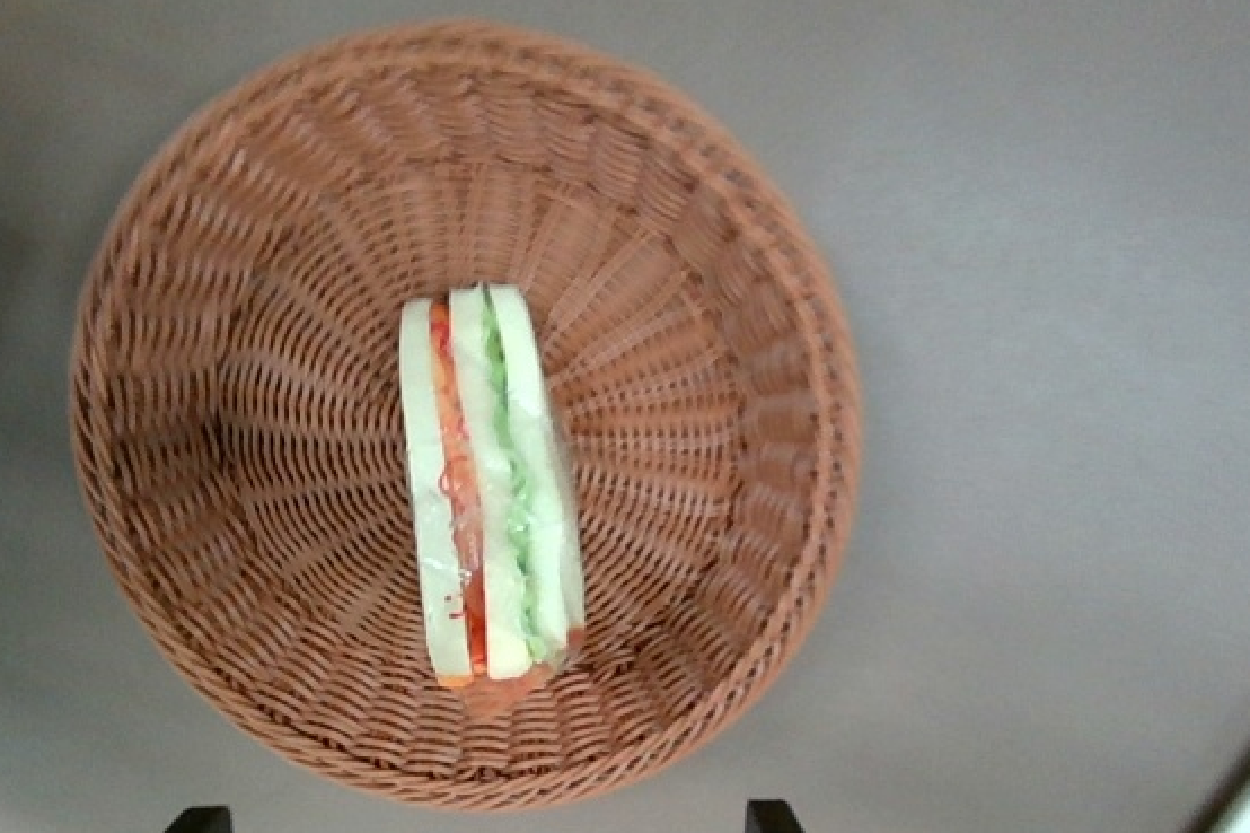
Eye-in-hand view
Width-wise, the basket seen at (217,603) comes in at 28.6 cm.
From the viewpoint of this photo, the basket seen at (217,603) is 36.4 cm away.
